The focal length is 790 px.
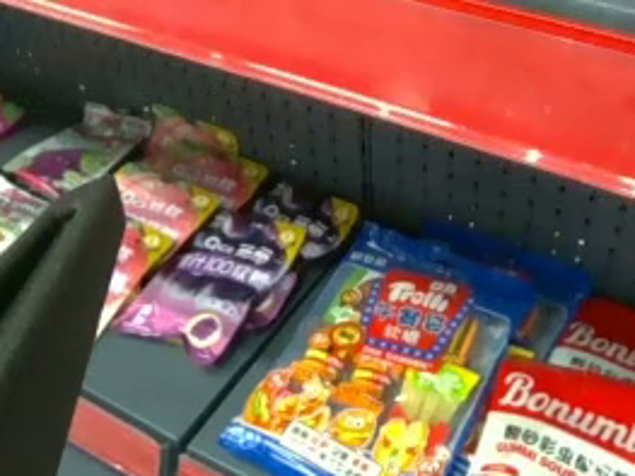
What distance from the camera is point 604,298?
68.8cm

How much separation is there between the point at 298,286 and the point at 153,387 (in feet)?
0.524

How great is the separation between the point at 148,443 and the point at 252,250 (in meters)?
0.198

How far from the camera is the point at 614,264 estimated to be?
665 millimetres

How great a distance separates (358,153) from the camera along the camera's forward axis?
0.750 meters

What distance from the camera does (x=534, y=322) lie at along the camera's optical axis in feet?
2.120

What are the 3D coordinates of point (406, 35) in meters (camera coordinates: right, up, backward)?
(0.026, 0.059, -0.228)

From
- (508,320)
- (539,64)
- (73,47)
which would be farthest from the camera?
(73,47)

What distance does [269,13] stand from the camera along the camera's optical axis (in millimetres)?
250

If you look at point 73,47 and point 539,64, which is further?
point 73,47

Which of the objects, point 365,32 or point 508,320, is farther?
point 508,320

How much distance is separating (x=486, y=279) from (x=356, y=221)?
15.7 centimetres

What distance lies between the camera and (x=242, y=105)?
800mm

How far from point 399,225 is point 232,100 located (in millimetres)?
211

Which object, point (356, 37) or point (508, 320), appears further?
point (508, 320)

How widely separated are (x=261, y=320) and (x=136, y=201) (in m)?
0.180

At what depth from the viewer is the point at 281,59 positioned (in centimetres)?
25.2

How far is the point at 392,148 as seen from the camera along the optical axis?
0.720 meters

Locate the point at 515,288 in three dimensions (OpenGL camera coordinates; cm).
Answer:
(16.5, -4.3, -64.7)

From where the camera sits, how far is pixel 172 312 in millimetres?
688

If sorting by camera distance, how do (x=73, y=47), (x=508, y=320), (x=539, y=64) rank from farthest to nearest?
1. (x=73, y=47)
2. (x=508, y=320)
3. (x=539, y=64)

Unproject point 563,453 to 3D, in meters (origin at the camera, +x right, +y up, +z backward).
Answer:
(0.168, -0.147, -0.529)

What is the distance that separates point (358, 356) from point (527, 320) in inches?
5.77
